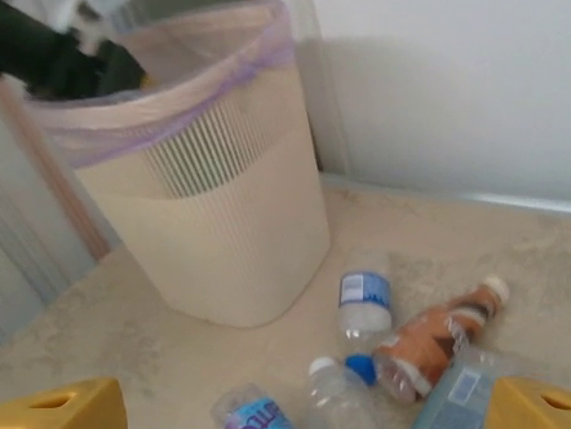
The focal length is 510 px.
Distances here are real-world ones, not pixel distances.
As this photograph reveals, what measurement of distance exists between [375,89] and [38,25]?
477 mm

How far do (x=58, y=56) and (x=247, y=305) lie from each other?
1.032ft

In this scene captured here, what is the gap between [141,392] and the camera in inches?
22.39

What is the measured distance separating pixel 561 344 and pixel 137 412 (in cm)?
43.6

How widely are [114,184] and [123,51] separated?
0.408ft

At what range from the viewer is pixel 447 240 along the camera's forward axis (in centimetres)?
62.6

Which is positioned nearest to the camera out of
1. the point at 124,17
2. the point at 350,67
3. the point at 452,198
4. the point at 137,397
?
the point at 137,397

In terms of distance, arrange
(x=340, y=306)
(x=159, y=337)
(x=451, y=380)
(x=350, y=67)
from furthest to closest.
(x=350, y=67), (x=159, y=337), (x=340, y=306), (x=451, y=380)

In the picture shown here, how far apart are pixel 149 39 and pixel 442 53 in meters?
0.382

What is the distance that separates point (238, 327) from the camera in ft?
1.988

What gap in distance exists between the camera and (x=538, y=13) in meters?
0.575

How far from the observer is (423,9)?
0.651 metres

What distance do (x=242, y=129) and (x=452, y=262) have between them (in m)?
0.298

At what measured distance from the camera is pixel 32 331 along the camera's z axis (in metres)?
0.713

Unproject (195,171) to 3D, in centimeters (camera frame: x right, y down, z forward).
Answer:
(-8.1, -3.9, 46.6)

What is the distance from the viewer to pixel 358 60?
0.756 m

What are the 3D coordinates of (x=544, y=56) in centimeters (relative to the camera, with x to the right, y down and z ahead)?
(31.0, -19.0, 59.8)

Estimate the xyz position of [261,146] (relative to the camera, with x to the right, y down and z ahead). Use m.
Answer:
(-0.023, -0.066, 0.500)

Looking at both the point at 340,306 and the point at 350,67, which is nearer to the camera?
the point at 340,306

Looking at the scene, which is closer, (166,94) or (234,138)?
(166,94)

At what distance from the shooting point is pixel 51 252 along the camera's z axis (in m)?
0.818

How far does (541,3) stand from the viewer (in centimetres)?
56.6

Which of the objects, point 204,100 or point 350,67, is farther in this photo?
point 350,67
